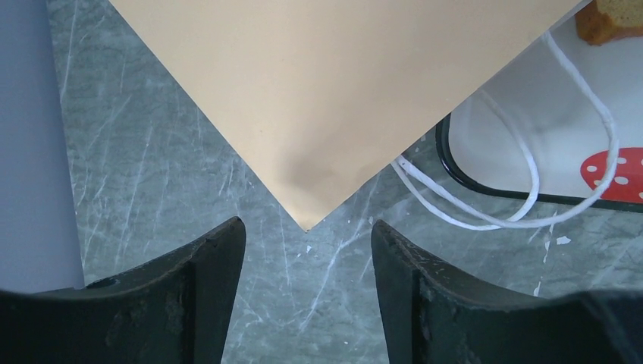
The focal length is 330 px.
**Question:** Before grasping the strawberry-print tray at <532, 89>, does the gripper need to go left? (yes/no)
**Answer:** No

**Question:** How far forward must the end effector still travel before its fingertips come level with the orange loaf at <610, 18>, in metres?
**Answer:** 0.114 metres

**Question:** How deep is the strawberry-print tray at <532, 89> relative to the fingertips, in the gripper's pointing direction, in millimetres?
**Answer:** 115 millimetres

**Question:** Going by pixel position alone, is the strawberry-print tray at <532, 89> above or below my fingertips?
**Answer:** Above

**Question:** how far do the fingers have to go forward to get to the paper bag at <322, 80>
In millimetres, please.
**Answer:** 56 millimetres

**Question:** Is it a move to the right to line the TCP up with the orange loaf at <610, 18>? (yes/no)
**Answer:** Yes

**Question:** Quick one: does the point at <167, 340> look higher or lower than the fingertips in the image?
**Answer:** Lower

